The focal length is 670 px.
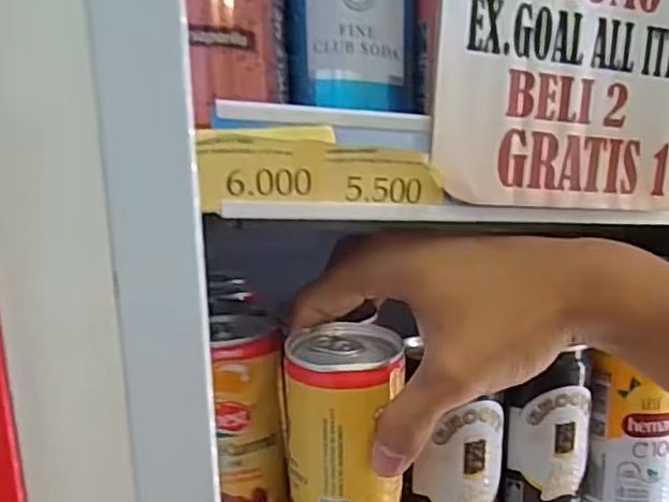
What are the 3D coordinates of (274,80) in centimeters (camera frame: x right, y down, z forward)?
(-2.0, -6.4, 28.5)

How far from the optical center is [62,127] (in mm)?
172

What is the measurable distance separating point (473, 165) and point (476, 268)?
0.043m

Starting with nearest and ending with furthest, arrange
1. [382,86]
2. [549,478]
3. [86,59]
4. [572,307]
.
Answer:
1. [86,59]
2. [572,307]
3. [382,86]
4. [549,478]

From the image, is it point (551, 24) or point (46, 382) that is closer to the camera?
point (46, 382)

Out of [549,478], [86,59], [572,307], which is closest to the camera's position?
[86,59]

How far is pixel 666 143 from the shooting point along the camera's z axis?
0.968 feet

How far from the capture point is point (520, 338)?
26.0 centimetres

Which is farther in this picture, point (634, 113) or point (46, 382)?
point (634, 113)

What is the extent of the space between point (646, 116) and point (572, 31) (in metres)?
0.051

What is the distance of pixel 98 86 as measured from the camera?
0.568 feet

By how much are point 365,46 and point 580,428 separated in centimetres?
24.4

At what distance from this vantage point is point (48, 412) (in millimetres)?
178

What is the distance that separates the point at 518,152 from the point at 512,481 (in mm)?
205

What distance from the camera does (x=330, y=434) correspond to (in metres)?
0.286

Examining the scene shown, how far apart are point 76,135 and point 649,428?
1.129 feet

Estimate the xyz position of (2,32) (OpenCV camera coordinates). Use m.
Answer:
(-0.066, -0.044, 0.169)

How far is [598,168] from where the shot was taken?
0.960ft

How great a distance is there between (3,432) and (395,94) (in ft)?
0.618

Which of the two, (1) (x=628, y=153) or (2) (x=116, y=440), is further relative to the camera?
(1) (x=628, y=153)

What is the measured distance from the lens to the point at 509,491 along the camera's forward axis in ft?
1.248

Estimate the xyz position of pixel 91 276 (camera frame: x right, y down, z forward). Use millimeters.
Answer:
(-55, 7, 176)

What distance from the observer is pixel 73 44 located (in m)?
0.171
